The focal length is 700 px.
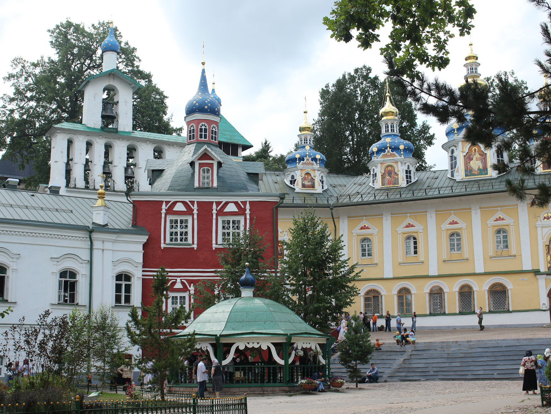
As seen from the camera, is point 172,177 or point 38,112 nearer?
point 172,177

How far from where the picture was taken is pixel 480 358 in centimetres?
2824

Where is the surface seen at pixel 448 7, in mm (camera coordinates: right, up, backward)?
(3038, 3498, -12295)

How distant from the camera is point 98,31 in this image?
2060 inches

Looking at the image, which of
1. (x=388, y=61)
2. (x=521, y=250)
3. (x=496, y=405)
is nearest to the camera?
(x=388, y=61)

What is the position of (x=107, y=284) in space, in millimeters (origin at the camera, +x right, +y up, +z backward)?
(-7775, -3599, -32185)

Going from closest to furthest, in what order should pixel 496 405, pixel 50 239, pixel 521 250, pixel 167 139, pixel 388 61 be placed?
pixel 388 61, pixel 496 405, pixel 50 239, pixel 521 250, pixel 167 139

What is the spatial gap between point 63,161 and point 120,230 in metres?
15.3

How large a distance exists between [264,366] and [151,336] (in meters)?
6.34

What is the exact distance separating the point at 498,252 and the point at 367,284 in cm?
739

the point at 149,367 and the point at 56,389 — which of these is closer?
the point at 56,389

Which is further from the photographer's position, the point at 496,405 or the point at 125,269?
the point at 125,269

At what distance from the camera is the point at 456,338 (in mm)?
32231

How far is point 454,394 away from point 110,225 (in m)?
19.5

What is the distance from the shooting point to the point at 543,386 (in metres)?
14.0

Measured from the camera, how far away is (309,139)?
47559 millimetres

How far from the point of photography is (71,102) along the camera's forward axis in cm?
5112

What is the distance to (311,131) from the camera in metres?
48.6

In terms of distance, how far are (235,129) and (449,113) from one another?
49839 millimetres

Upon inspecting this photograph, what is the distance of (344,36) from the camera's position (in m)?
12.0

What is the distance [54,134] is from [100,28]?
10596mm

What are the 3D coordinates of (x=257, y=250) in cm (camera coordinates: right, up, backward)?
(-82, -193, -3131)

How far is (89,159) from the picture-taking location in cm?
4820
